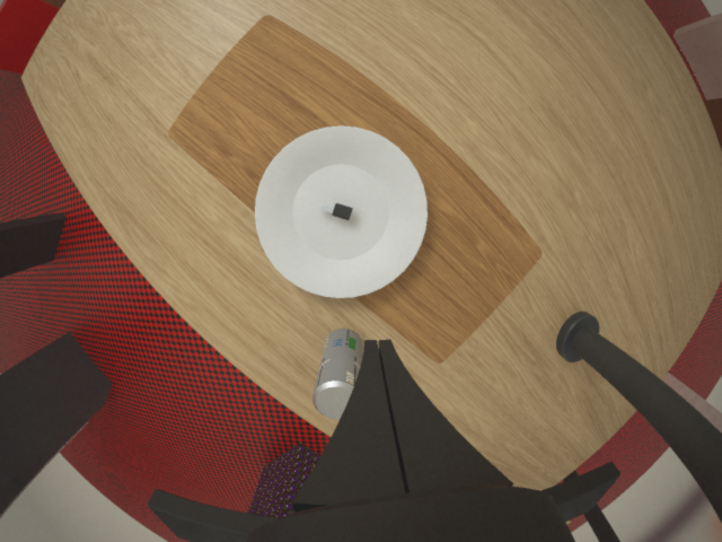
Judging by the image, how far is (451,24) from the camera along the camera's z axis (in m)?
0.296

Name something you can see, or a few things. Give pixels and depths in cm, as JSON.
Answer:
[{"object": "can", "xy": [337, 372], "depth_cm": 29.2}, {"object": "plug", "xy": [337, 210], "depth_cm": 34.5}, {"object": "plate", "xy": [328, 238], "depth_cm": 36.7}]

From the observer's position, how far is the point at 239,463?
1.432 metres

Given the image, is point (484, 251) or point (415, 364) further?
point (415, 364)

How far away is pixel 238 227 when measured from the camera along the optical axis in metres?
0.369

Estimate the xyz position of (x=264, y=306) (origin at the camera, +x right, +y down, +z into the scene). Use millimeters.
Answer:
(-136, 50, 396)

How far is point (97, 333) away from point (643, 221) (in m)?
2.339

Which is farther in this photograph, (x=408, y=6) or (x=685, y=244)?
(x=685, y=244)

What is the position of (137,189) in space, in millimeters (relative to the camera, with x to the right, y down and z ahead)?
(-350, -128, 353)

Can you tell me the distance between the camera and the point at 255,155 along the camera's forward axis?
0.345 m

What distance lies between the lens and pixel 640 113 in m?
0.308

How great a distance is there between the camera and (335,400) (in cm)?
27.7

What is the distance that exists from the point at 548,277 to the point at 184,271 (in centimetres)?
55.0

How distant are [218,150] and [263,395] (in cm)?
125.2

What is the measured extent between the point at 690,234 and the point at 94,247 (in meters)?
2.322

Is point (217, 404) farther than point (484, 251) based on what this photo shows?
Yes

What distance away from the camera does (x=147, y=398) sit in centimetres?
133.2

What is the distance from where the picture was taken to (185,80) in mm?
315
